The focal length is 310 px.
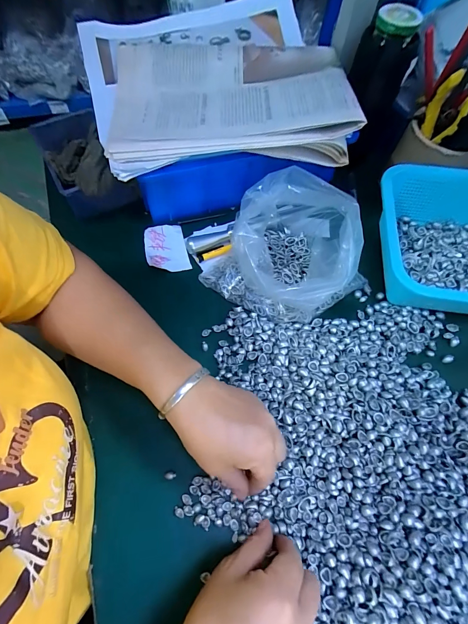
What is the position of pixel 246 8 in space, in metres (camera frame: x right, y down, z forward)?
(0.016, -0.410, 0.461)

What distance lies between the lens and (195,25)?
0.460 metres

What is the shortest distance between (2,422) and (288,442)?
9.42 inches

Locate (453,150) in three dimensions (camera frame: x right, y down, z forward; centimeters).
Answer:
(26.0, -18.8, 39.5)

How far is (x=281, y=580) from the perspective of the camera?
19.6 centimetres

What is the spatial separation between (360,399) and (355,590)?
0.530 ft

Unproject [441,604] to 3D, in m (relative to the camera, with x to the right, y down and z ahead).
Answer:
(0.168, 0.238, 0.236)

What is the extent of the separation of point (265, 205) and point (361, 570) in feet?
1.222

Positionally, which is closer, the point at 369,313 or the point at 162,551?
the point at 162,551

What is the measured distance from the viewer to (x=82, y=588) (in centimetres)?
23.9

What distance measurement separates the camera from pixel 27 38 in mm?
1772

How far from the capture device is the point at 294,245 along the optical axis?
0.392m

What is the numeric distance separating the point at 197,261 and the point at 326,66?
28.2 cm

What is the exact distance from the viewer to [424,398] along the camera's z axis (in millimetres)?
326

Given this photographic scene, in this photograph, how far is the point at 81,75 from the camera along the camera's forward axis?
6.026ft

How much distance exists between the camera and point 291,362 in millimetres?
337

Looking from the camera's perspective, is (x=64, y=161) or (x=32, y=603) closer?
(x=32, y=603)

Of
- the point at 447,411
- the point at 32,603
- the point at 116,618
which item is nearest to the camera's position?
the point at 32,603

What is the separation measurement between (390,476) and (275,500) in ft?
0.372

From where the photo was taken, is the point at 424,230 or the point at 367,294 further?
the point at 424,230

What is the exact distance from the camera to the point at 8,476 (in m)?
0.172

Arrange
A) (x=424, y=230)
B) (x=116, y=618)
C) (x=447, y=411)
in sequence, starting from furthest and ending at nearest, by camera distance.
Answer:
(x=424, y=230) > (x=447, y=411) > (x=116, y=618)

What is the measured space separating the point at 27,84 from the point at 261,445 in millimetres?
2361
